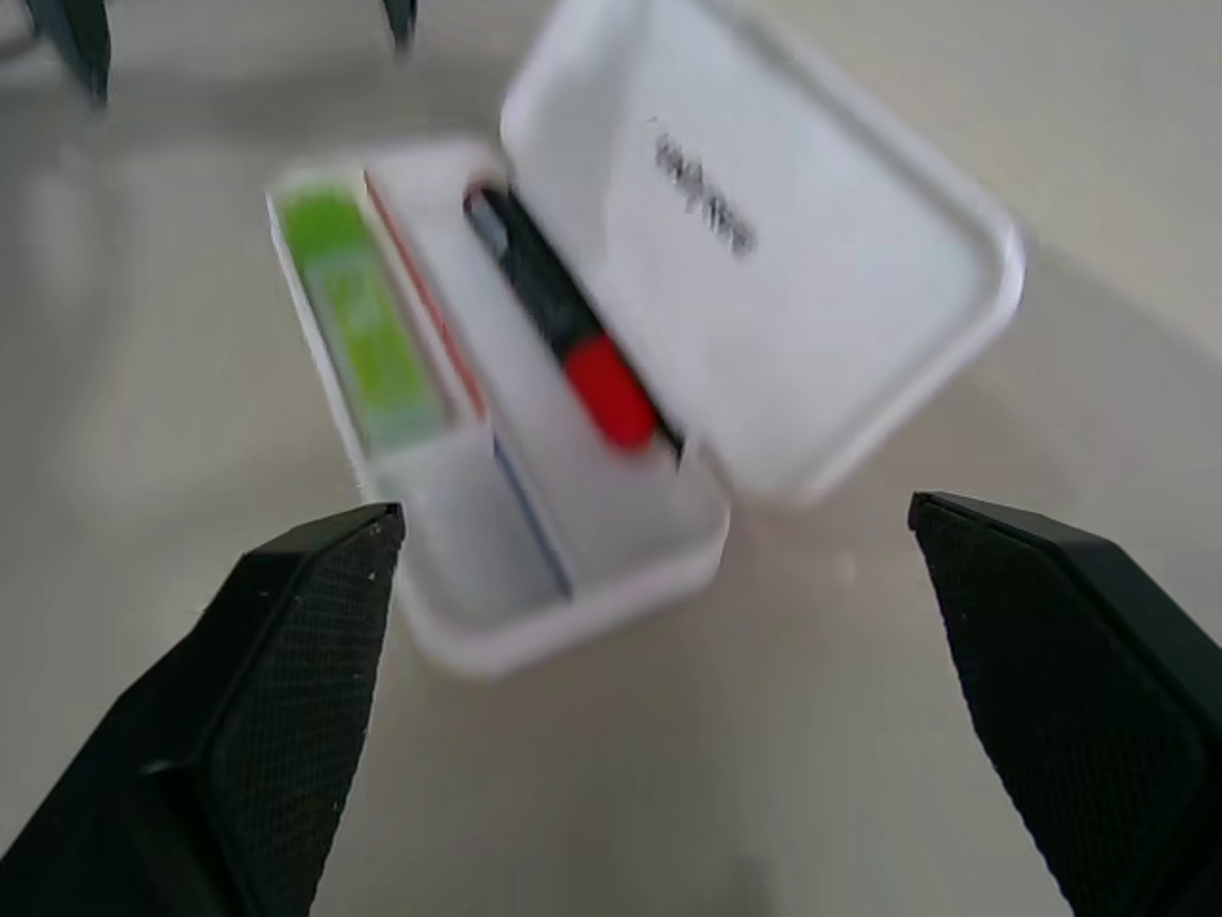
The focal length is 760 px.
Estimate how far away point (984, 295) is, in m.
0.161
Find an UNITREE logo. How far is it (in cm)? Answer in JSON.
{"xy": [684, 170], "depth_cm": 22.2}
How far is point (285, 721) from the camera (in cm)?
6.5
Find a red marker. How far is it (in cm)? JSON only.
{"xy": [604, 383], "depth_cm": 22.3}
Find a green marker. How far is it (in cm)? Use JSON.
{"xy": [396, 405], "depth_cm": 22.9}
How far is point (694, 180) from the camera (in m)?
0.220
